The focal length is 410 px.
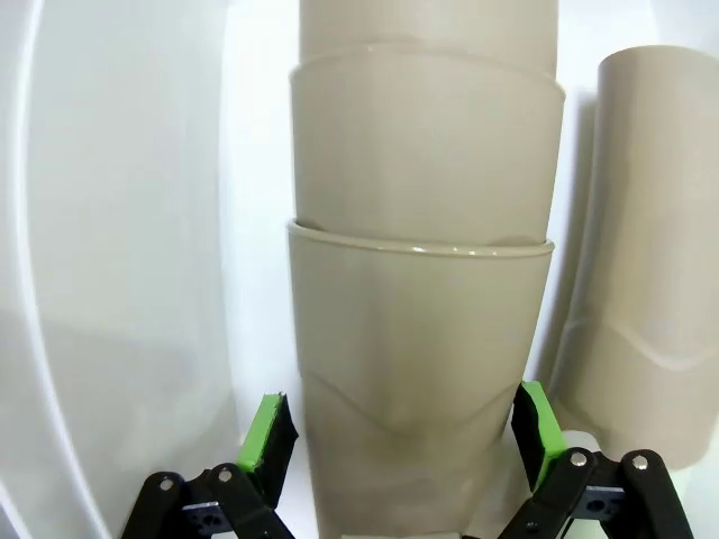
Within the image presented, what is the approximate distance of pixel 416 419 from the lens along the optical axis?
10.3 centimetres

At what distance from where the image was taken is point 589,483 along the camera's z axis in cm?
8.1

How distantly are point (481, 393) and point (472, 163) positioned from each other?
6.0 cm

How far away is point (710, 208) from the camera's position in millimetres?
98

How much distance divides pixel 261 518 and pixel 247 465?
0.021m

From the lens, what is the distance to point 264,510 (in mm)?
80

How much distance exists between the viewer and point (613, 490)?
0.078m

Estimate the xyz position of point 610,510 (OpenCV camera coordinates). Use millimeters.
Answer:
(66, 62, 81)

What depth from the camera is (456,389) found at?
0.100 metres

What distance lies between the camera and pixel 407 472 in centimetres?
10.9

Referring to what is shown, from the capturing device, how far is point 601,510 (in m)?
0.081

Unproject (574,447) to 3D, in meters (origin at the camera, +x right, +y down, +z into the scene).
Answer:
(0.057, 0.045, 0.091)

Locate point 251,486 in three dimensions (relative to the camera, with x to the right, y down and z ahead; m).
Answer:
(-0.027, 0.051, 0.088)

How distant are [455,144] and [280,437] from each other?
3.83 inches

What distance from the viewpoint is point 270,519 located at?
0.078 metres
